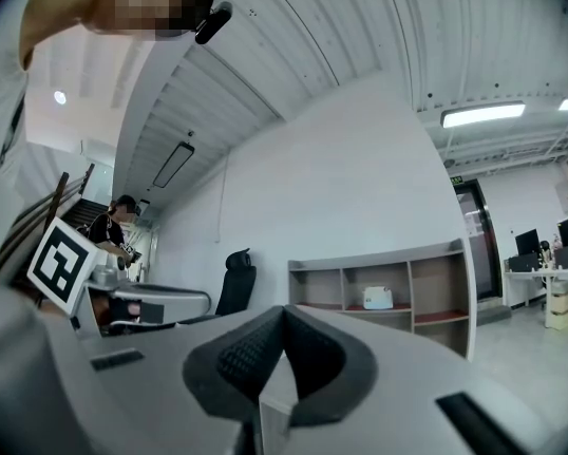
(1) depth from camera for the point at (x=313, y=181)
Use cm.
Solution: 111.1 centimeters
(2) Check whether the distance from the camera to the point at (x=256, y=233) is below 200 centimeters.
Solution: Yes
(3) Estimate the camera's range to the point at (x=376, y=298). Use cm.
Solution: 63.2 centimeters
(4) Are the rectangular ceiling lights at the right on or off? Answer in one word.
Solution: On
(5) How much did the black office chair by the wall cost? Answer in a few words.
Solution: Can't tell from the photo.
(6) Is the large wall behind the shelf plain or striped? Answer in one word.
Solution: Plain
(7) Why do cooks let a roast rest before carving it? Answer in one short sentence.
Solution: Resting helps the meat keep its juices when it is cut.
